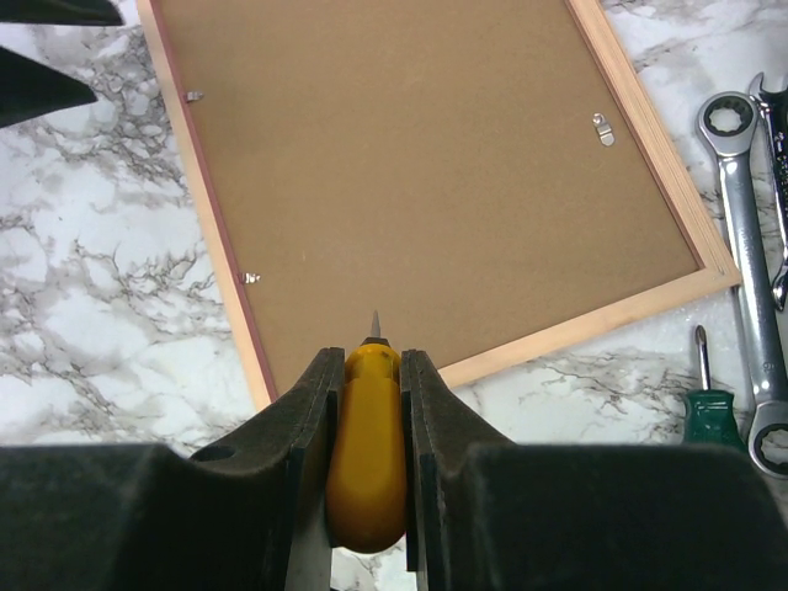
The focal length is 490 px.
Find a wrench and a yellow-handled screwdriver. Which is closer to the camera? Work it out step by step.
Wrench: at (731, 144), depth ≈ 29.2 cm
Yellow-handled screwdriver: at (367, 480), depth ≈ 8.9 cm
Compare the depths: 8.9 < 29.2
Closer to the camera: yellow-handled screwdriver
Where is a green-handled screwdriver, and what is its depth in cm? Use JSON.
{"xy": [709, 424], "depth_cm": 27.1}
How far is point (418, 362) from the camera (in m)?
0.13
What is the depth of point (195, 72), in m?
0.42
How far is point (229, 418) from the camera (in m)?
0.40
